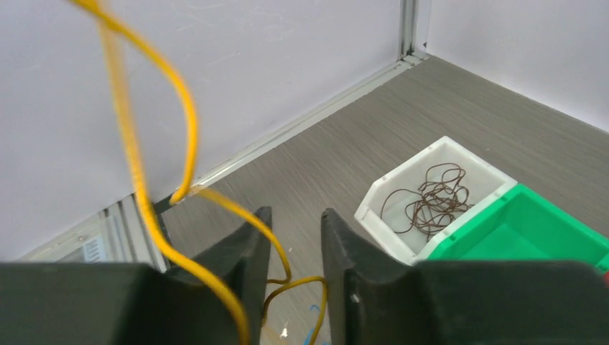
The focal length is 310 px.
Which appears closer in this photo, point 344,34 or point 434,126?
point 434,126

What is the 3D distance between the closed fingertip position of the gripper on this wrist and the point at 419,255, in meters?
0.298

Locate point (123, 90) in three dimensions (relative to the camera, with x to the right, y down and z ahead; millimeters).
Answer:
(-296, -143, 516)

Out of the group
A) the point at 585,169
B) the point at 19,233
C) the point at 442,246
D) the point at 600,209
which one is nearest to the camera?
the point at 442,246

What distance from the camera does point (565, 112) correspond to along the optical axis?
55.5 cm

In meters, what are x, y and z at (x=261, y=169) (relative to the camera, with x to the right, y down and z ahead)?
(-0.078, -0.013, 0.614)

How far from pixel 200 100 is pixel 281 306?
0.404 meters

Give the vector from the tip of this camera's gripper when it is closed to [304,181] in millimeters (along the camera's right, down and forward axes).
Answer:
(11, -9, 425)

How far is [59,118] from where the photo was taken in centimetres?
49.0

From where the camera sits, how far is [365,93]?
27.61 inches

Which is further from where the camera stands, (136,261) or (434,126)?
(434,126)

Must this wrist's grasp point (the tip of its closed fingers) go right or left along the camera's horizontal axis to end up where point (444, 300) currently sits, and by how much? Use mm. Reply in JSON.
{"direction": "right", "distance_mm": 18}

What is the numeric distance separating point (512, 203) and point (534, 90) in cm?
31.8

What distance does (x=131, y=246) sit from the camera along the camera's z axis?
56.0 centimetres

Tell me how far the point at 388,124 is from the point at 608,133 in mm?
355

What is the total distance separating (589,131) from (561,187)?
139 mm

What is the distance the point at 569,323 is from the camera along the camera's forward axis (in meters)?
0.030

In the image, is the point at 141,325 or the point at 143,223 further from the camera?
the point at 143,223

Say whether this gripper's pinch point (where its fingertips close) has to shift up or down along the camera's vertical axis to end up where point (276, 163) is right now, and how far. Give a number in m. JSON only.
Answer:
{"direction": "up", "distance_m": 0.044}

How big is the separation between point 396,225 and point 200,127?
0.424 m

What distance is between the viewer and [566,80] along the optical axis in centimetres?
53.2

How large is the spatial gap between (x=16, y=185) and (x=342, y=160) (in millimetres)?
563

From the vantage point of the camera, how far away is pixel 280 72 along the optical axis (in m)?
0.657

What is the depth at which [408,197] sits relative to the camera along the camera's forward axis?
504 millimetres

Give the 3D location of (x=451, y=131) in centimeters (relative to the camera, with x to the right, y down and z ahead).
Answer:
(28.1, -8.3, 57.7)

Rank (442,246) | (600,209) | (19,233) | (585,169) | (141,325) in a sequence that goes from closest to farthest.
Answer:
(141,325) < (442,246) < (600,209) < (585,169) < (19,233)

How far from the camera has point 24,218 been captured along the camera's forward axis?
0.557 metres
